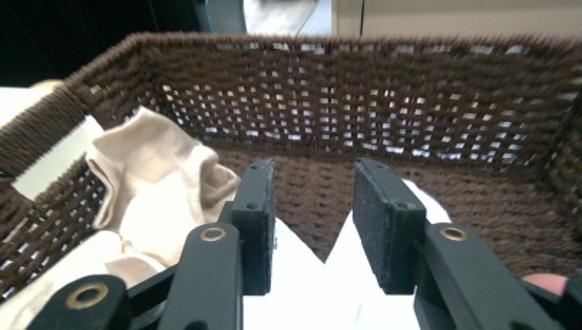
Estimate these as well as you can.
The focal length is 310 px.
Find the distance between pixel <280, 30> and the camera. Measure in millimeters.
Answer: The camera is 2387mm from pixel <280, 30>.
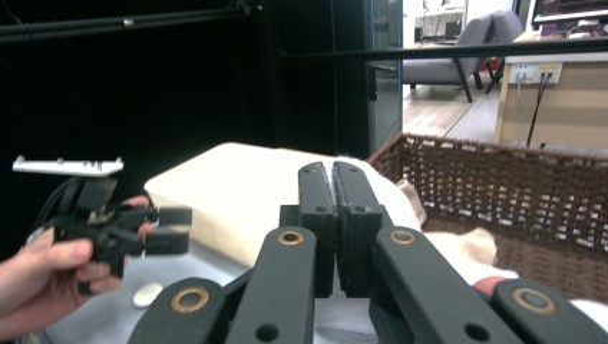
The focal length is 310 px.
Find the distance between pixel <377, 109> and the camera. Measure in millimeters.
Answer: The camera is 1736mm from pixel <377, 109>.
